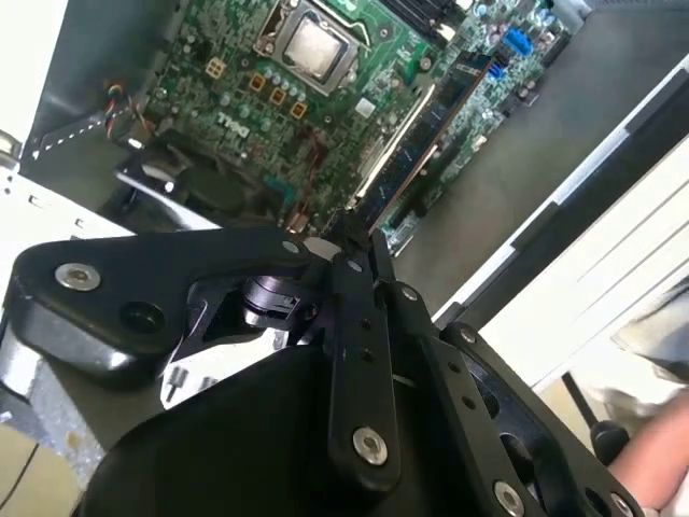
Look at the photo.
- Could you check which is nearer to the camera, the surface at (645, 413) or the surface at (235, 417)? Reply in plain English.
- When the surface at (645, 413) and the surface at (235, 417) are compared by distance to the camera, the closer is the surface at (235, 417).
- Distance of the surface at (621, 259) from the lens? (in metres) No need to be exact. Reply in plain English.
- Along the camera's viewing axis, the surface at (621, 259) is 0.24 m out.
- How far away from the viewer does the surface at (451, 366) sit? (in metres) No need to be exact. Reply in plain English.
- Relative to the camera, the surface at (451, 366) sits at a depth of 0.09 m.
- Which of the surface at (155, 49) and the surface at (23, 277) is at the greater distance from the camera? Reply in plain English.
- For the surface at (155, 49) versus the surface at (23, 277), the deeper object is the surface at (155, 49).
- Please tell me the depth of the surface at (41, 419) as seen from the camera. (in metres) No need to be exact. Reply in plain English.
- The surface at (41, 419) appears at a camera distance of 0.07 m.
